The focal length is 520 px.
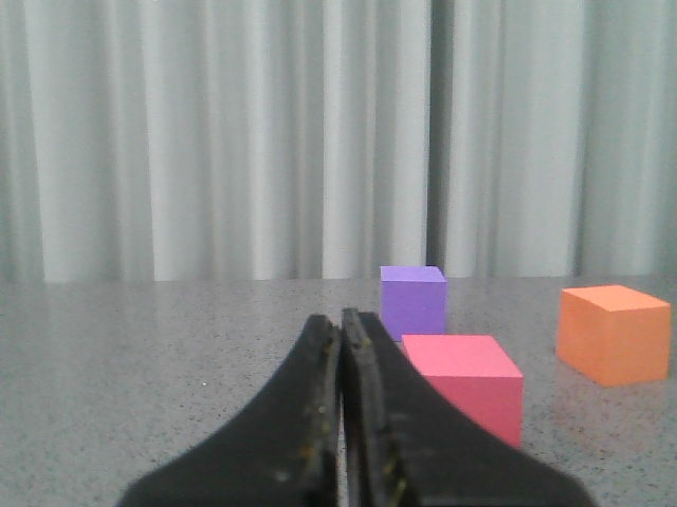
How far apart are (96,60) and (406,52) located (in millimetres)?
408

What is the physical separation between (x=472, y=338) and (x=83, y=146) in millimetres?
579

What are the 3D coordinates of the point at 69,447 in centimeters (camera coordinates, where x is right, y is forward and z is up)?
(-16.8, 32.5, -13.5)

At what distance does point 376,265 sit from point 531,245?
0.738ft

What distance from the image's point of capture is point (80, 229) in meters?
0.703

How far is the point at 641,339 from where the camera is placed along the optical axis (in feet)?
1.338

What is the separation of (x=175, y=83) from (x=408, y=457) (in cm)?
69.5

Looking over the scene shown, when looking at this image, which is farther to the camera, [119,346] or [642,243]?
[642,243]

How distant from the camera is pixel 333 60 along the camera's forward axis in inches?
26.78

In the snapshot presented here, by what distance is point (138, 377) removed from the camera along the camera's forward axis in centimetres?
42.1

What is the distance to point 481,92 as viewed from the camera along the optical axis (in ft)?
2.320

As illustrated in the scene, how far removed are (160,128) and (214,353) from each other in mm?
345

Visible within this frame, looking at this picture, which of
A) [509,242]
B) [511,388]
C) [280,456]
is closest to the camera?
[280,456]

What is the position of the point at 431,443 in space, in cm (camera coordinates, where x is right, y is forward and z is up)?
(1.2, 6.7, -2.7)

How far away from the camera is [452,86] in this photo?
70.4 centimetres

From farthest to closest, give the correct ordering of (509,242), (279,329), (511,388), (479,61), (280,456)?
1. (509,242)
2. (479,61)
3. (279,329)
4. (511,388)
5. (280,456)

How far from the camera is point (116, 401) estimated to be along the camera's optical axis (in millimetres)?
382

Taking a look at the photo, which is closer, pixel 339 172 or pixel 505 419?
pixel 505 419

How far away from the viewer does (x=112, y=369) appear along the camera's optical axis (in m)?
0.436

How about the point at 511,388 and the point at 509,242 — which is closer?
the point at 511,388

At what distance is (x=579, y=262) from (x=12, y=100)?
0.819 metres

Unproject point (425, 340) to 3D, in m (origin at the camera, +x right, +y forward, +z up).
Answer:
(0.056, 0.335, -0.072)

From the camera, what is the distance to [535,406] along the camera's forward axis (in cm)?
37.7
